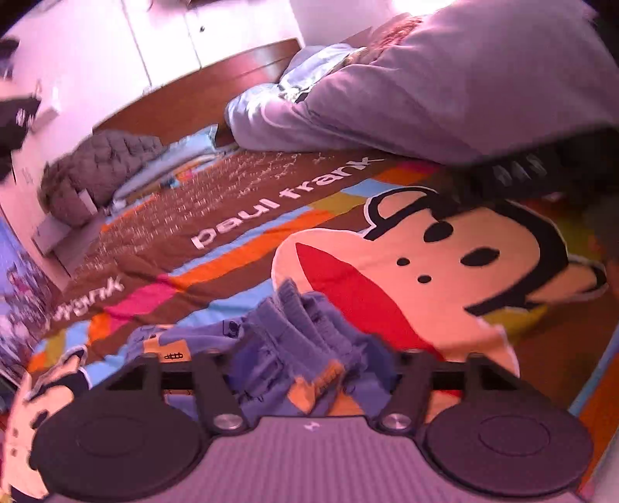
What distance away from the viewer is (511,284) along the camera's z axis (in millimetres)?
215

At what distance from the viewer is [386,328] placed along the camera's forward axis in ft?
0.766

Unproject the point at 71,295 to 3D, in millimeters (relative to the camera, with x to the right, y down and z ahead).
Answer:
(-579, 65, 505)

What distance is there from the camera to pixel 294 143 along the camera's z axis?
2.573 ft

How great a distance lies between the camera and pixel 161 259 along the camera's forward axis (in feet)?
1.649

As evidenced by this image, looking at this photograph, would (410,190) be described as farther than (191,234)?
No

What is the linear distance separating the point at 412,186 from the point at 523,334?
0.311 m

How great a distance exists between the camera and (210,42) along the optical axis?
137.7 cm

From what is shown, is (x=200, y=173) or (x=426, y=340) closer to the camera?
(x=426, y=340)

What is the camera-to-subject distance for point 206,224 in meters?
0.568

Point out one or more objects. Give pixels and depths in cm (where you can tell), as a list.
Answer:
- bed (240, 217): 53.3 cm
- blue pants (294, 341)

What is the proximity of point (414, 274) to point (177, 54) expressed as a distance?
201.5cm

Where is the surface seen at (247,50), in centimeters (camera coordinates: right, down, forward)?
(-43.6, -144.8, 147.3)

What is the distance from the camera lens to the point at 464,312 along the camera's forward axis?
0.215 meters

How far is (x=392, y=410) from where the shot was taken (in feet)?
0.209

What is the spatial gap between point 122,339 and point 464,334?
0.409m

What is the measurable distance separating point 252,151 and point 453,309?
1.027 m

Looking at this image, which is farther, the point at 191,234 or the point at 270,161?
the point at 270,161
